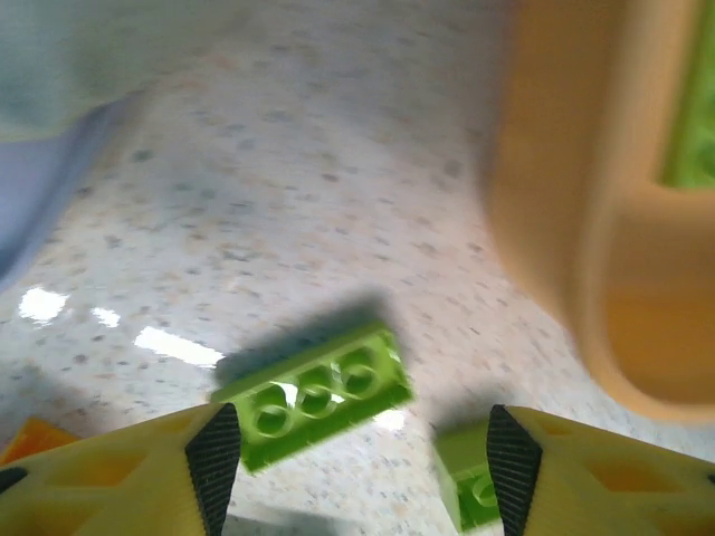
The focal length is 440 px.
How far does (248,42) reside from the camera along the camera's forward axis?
0.386 feet

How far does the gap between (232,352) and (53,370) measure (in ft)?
0.18

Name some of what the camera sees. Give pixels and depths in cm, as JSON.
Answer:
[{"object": "long green lego", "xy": [311, 393], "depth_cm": 15.1}]

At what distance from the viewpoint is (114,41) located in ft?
0.28

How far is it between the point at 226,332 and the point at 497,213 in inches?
3.79

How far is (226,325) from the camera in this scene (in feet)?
0.47

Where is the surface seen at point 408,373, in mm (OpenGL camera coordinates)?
(19, -40, -165)

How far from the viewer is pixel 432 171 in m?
0.14

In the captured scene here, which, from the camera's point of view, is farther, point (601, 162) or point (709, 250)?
point (709, 250)

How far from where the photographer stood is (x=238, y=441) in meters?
0.09

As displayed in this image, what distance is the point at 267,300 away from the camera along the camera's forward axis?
0.14 meters

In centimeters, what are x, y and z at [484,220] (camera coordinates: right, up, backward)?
(4.4, 1.6, -15.1)

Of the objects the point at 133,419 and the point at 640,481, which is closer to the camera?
the point at 640,481

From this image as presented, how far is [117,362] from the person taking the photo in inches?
5.46

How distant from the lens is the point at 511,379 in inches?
6.98

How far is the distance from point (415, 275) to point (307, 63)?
2.98 inches

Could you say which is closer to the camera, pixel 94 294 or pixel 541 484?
pixel 541 484

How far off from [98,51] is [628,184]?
0.541ft
